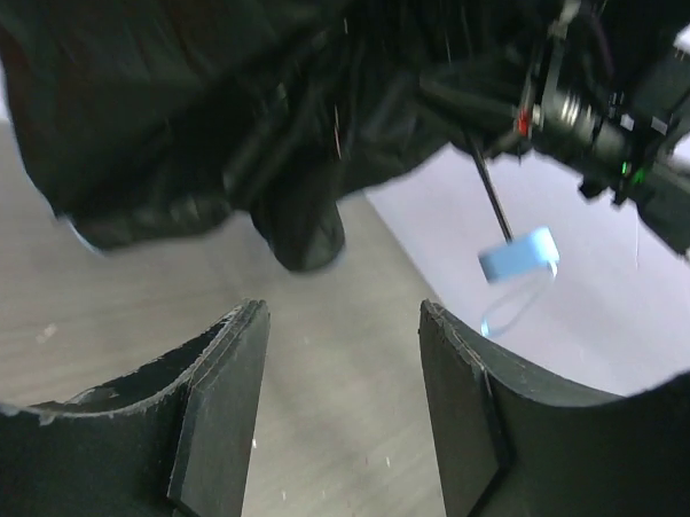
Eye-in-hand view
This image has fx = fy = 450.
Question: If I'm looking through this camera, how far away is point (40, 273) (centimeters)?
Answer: 47.8 cm.

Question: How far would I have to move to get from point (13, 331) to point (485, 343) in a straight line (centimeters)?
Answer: Around 47.6 cm.

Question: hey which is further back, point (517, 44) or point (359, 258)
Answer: Point (359, 258) is further away.

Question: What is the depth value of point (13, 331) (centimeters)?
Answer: 42.6 cm, roughly.

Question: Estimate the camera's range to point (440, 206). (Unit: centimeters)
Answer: Estimated at 94.4 cm.

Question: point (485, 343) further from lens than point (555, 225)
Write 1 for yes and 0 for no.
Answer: 0

